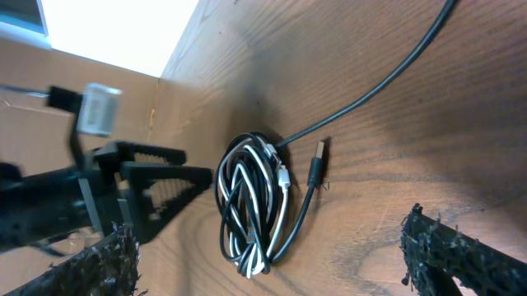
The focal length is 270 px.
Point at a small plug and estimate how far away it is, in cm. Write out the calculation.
Pixel: (315, 168)
Edges: (314, 187), (317, 145)
Apparent size = √((317 - 314)² + (187 - 145)²) = 42 px
Physical size ≈ 3.3 cm
Depth = focal length · physical size / apparent size = 270 · 3.3 / 42 = 21.2 cm
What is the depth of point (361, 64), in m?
0.19
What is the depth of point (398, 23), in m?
0.17
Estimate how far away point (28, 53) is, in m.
0.84
